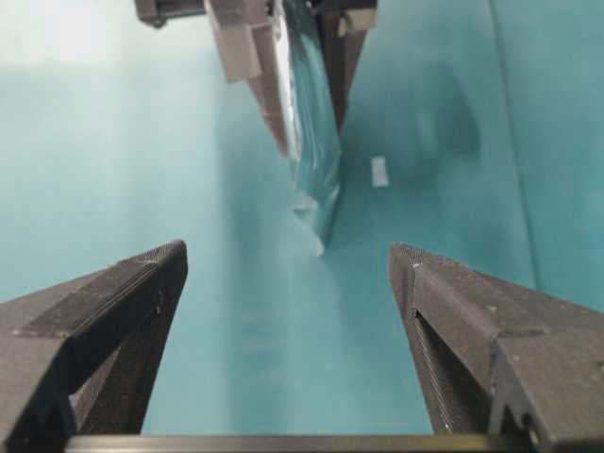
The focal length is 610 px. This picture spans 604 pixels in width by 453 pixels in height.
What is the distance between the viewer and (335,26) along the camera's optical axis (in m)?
0.292

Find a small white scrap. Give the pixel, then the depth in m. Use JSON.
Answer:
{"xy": [380, 172], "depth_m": 0.382}

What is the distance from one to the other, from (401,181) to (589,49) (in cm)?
15.5

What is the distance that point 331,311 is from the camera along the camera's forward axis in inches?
14.34

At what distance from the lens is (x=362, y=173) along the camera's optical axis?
15.05 inches

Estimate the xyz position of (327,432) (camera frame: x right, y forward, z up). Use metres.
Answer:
(0.017, 0.351, -0.113)

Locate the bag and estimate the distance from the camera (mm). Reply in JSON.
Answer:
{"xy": [312, 152], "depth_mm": 299}

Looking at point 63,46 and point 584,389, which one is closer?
point 584,389

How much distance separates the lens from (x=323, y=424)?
352 millimetres

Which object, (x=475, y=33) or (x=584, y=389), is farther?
(x=475, y=33)

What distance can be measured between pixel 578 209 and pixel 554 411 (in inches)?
13.22

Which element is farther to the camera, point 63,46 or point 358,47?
point 63,46

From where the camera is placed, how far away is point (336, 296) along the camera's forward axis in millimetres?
366

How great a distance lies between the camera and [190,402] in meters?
0.354

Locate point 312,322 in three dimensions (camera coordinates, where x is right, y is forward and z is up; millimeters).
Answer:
(9, 363, -51)

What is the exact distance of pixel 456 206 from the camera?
377mm

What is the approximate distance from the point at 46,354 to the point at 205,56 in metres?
0.343

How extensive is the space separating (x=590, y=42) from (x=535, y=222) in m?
0.129

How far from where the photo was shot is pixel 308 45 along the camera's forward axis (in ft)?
0.924
